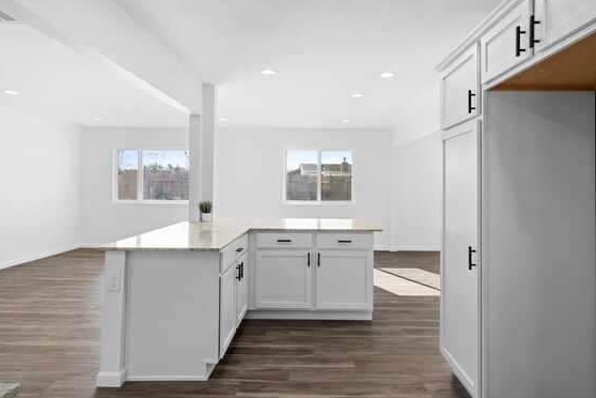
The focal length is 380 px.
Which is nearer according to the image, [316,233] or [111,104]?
[316,233]

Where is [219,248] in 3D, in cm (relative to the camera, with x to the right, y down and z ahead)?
(-51, 32, 254)

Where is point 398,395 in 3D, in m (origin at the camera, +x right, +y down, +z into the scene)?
(0.63, 1.22, 2.40)

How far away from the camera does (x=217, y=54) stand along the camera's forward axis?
350 cm

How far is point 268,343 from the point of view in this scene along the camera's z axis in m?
3.21

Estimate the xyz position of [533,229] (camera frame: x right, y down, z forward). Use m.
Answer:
(1.27, 0.16, 2.02)

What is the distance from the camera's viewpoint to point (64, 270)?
5.96 meters

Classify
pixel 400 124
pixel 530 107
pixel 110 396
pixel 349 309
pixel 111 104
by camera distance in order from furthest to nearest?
pixel 400 124 → pixel 111 104 → pixel 349 309 → pixel 110 396 → pixel 530 107

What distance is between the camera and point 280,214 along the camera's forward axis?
800cm

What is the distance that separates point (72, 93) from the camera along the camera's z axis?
5253 millimetres

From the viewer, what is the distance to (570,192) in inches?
79.1

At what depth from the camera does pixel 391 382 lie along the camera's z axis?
8.38 feet

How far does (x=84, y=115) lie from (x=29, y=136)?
3.04 ft

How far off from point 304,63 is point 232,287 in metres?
2.22

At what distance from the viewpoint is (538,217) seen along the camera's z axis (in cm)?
202

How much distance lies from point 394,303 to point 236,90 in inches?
126

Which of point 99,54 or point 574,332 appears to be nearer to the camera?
point 574,332

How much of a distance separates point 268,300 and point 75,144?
617 centimetres

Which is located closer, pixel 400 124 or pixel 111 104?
pixel 111 104

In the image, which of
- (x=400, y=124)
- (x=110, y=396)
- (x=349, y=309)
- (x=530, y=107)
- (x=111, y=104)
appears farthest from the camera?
(x=400, y=124)

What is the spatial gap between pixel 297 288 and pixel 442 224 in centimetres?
166

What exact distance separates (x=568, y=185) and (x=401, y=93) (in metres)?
3.16

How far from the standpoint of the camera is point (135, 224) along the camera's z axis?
26.5 ft
